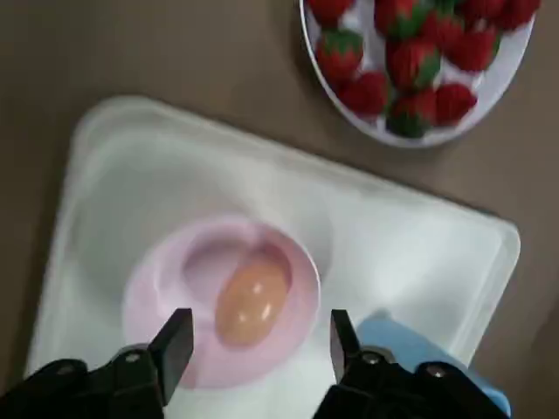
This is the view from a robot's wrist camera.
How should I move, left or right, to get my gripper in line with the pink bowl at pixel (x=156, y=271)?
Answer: It's left for the pink bowl at pixel (x=156, y=271).
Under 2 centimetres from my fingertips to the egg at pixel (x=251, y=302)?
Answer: no
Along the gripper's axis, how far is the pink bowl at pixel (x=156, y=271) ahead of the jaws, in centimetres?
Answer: About 4.6 centimetres, forward only.
